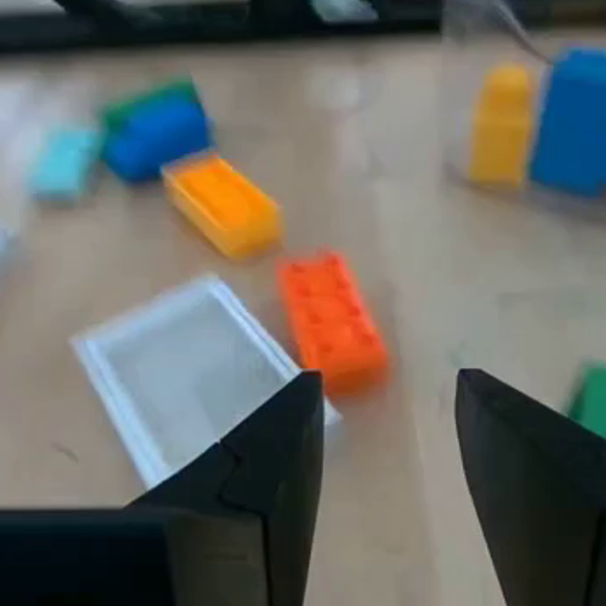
The span of the yellow brick seen at <227, 206> from edge to edge is 0.04 metres.
In reality, the orange brick seen at <339, 343> is 0.03 metres wide.
The distance separating the yellow brick seen at <227, 206> and the blue brick seen at <603, 110> is roughly 0.19 metres.
